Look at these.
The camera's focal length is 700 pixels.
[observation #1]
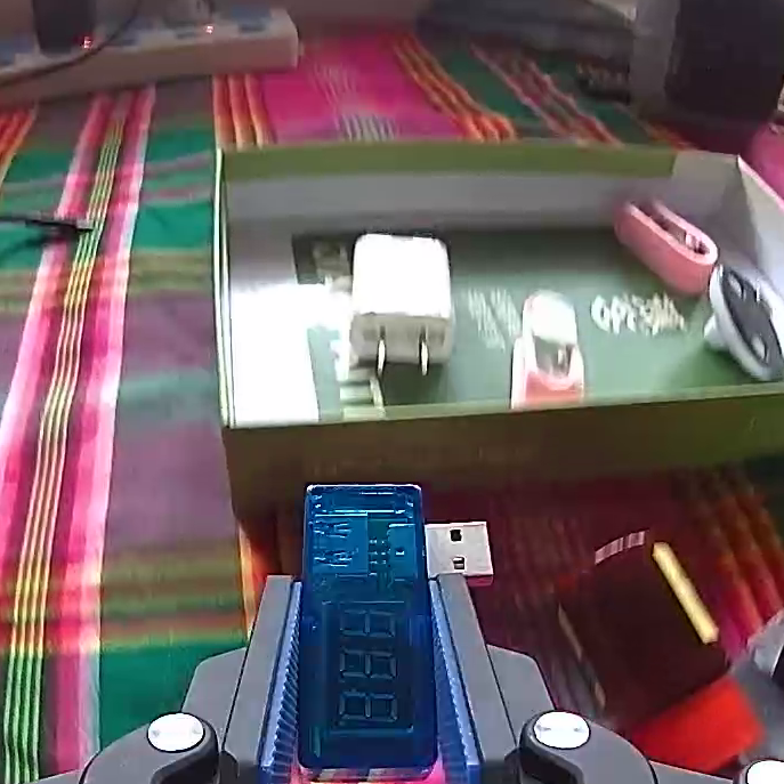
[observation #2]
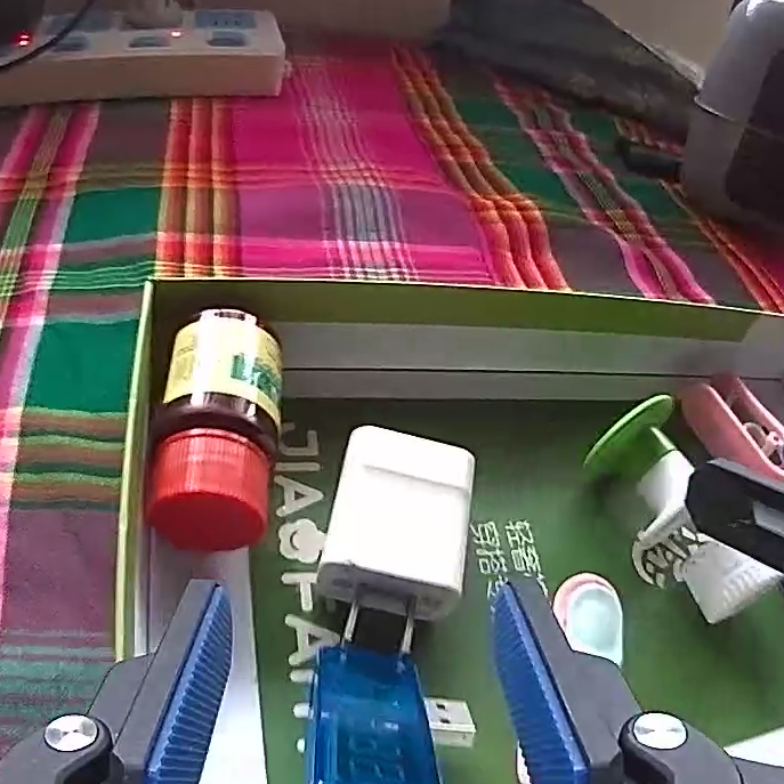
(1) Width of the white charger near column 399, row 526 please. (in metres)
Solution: 0.033
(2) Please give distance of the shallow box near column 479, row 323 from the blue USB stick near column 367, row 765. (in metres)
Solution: 0.136
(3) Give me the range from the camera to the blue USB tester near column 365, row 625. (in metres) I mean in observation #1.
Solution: 0.108
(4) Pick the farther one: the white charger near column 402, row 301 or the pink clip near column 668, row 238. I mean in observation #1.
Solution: pink clip
